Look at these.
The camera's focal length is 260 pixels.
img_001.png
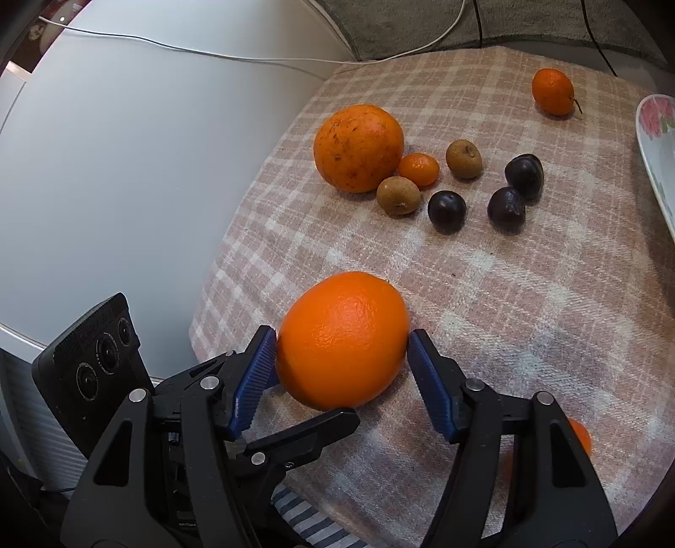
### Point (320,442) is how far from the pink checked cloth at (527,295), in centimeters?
12.1

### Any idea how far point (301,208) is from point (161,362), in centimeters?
32.8

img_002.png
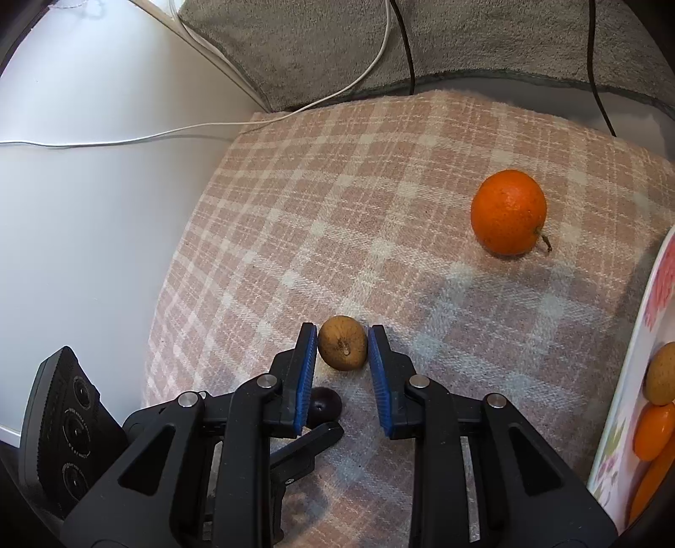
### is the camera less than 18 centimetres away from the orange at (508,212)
Yes

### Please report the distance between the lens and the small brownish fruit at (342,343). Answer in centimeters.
11.9

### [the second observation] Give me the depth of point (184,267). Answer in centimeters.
25.8

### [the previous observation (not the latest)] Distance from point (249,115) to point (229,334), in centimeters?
27.1

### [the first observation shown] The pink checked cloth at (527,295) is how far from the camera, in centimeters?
10.5

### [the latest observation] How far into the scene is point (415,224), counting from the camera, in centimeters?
13.6

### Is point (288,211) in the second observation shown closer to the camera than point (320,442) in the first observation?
No

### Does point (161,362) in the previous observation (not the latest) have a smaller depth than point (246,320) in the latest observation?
No

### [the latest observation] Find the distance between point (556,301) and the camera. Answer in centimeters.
8.6

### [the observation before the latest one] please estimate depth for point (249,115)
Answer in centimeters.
28.6

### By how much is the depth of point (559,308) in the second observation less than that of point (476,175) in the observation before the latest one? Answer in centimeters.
6.0

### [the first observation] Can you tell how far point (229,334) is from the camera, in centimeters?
23.6

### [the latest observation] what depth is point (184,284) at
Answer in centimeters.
24.6

